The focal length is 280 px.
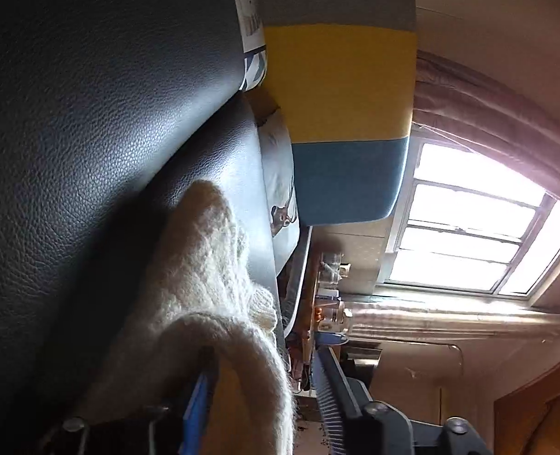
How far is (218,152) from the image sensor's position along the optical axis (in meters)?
0.24

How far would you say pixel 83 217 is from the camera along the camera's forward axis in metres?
0.10

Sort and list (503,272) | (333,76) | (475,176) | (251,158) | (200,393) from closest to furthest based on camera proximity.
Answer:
(200,393), (251,158), (333,76), (475,176), (503,272)

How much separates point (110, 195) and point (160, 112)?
0.208 ft

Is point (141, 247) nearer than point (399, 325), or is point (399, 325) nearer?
point (141, 247)

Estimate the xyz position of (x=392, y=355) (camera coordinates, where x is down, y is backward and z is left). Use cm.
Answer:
(121.7, -244.7, -114.6)

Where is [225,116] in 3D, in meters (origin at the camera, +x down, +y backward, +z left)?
(-0.105, -0.247, 0.048)

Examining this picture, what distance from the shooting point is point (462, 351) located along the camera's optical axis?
201.9cm

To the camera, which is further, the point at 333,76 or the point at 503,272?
the point at 503,272

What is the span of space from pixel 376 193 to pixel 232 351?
1.03m

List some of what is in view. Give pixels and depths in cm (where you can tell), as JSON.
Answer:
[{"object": "cream knitted sweater", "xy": [210, 287], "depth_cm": 14.8}, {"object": "bright window", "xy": [463, 231]}, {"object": "black leather seat", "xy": [57, 139], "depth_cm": 8.2}]

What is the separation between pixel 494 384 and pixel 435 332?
177.3 cm

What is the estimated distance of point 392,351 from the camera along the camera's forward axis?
238.7cm

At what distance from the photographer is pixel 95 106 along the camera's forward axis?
10.0 cm

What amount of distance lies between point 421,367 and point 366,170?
2.58 m

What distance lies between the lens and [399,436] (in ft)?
0.18

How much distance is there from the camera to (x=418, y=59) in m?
0.81

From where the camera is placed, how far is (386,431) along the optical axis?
5.8 cm
